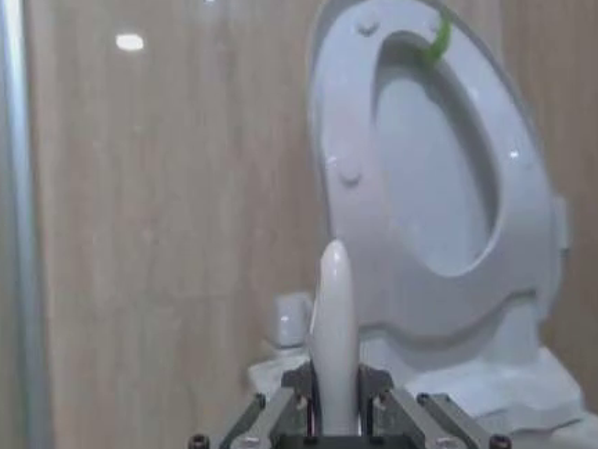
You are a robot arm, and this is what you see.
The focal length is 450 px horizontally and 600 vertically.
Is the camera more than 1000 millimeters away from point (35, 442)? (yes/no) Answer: no
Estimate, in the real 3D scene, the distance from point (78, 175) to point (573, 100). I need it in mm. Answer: 1047
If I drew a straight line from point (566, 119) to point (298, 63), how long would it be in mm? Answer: 629
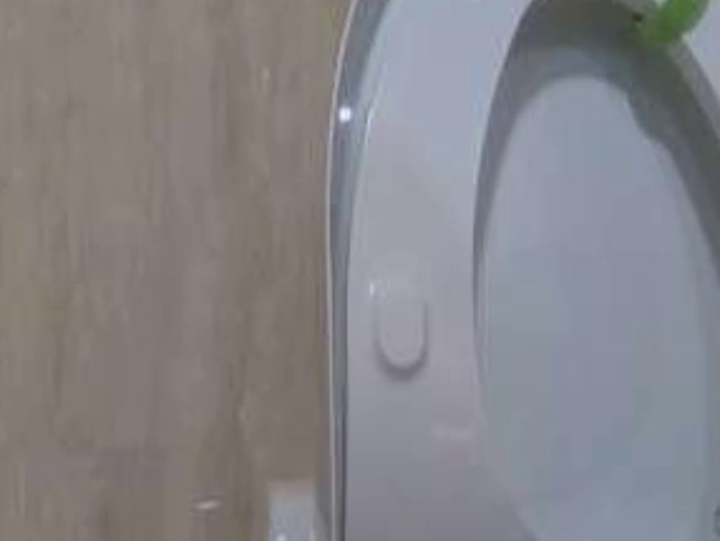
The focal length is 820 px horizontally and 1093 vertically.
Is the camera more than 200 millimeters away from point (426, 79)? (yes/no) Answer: yes
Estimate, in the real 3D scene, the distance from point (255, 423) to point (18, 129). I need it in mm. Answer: 324
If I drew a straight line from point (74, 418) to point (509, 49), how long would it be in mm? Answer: 488
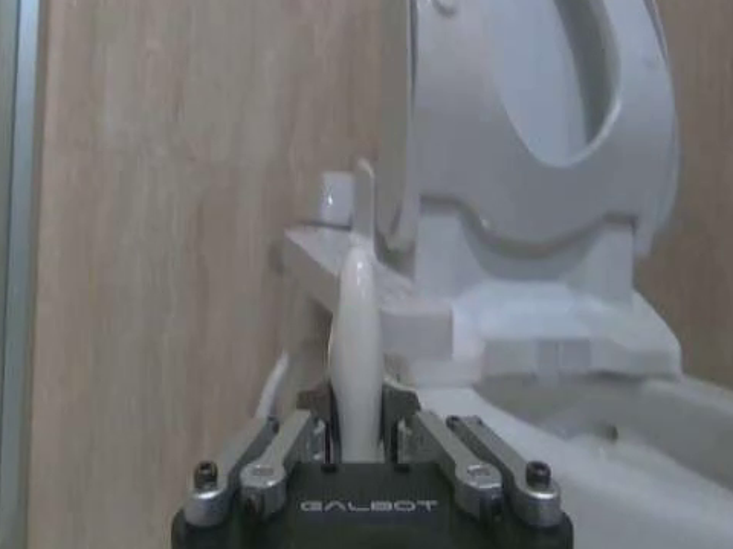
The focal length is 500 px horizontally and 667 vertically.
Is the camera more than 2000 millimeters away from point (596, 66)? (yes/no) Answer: no
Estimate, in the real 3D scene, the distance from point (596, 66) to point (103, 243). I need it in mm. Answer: 719
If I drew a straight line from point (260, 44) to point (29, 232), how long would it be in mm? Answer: 399
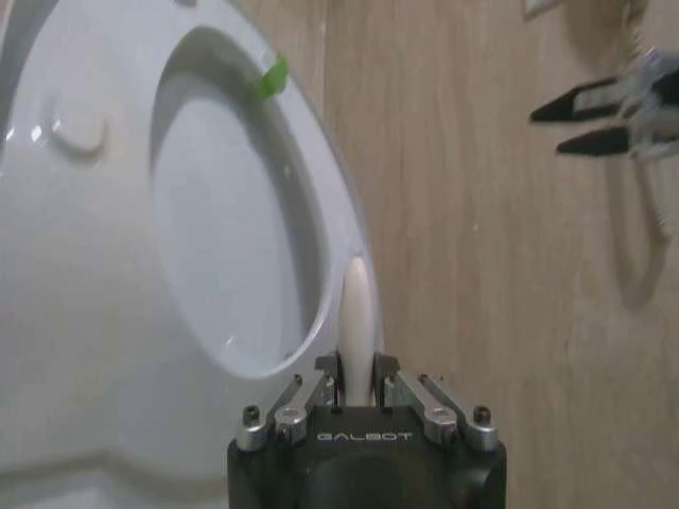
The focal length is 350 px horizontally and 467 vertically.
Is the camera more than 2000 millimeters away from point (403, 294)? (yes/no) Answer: no
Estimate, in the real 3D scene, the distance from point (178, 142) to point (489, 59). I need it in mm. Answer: 682
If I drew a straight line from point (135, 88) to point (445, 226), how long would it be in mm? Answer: 629
